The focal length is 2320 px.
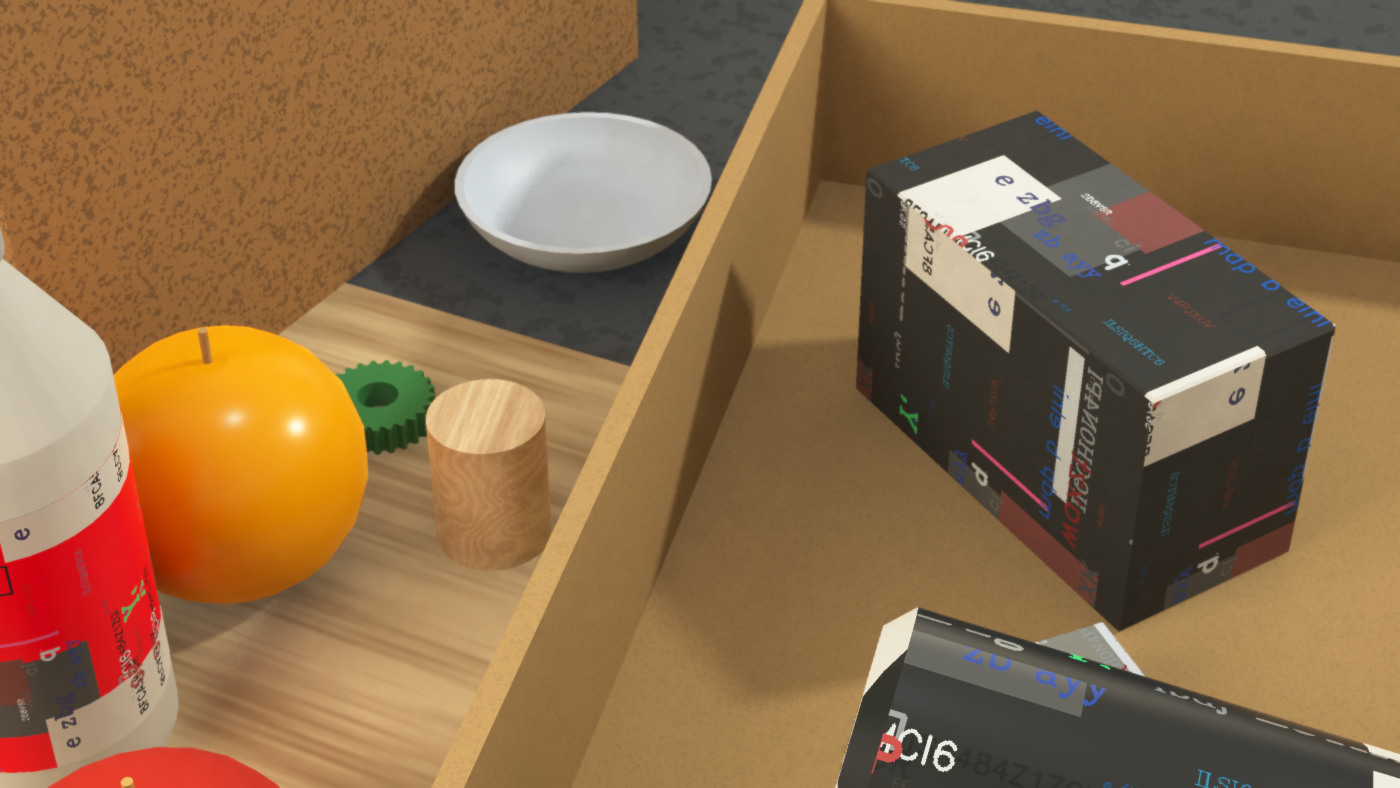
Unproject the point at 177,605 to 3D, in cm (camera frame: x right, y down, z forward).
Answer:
(-14.5, 5.9, 64.2)

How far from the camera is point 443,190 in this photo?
793 mm

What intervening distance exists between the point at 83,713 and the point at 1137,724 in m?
0.260

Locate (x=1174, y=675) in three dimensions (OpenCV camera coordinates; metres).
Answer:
(0.126, 0.075, 0.616)

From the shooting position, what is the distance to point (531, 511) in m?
0.646

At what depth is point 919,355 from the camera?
67.1 centimetres

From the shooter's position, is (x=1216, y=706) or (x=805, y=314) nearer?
(x=1216, y=706)

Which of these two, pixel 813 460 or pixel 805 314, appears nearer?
pixel 813 460

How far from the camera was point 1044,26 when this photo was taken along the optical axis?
74.5cm

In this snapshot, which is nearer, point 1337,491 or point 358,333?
point 1337,491

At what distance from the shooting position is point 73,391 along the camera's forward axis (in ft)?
1.733

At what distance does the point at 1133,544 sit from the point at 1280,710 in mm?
58

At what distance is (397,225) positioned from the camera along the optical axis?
777 mm

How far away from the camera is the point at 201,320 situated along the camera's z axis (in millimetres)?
704

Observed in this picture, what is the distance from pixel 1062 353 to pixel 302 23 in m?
0.254

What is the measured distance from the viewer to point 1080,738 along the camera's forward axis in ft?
1.537

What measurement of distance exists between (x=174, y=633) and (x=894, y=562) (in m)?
0.200
